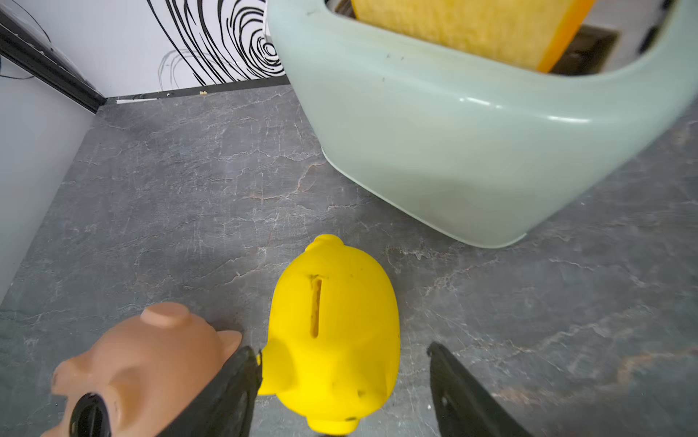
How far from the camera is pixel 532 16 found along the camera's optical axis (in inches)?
3.62

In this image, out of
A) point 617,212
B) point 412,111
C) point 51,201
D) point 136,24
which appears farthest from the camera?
point 51,201

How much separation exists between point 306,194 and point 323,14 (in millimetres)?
184

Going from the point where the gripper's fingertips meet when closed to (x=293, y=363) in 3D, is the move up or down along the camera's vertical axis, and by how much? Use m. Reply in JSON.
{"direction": "down", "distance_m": 0.028}

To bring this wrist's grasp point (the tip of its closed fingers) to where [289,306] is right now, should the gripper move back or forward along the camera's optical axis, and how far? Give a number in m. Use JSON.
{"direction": "forward", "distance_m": 0.062}

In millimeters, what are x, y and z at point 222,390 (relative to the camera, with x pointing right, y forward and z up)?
(-34, 70, -46)

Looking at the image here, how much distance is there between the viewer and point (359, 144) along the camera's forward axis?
0.625ft

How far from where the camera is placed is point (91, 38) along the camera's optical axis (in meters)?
0.417

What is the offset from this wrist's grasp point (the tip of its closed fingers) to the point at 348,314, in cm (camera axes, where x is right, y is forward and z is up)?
(0.4, 5.3, -0.4)

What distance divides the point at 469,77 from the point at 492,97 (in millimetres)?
12

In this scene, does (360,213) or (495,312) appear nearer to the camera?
(495,312)

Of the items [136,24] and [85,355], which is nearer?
[85,355]

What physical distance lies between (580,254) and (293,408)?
0.255 m

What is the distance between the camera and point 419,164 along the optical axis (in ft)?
0.521

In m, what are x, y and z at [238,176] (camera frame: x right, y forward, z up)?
(-0.141, 0.335, 0.052)

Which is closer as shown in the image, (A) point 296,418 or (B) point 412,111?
(B) point 412,111

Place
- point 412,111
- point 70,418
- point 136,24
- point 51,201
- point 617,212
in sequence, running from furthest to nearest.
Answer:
point 51,201 > point 136,24 > point 617,212 > point 70,418 > point 412,111

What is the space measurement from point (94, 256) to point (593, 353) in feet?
1.910

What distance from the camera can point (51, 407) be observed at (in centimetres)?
29.6

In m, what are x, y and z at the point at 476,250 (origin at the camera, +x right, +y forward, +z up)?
(0.128, 0.231, -0.029)

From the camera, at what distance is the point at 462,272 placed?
0.747ft

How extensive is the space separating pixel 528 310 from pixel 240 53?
48.9cm

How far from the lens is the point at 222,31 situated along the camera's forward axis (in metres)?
0.369

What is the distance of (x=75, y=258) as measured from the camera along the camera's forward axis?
367 millimetres

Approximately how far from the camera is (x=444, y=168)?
0.146 m

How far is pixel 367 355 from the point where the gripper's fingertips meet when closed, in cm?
5.6

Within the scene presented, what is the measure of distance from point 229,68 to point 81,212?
32.7cm
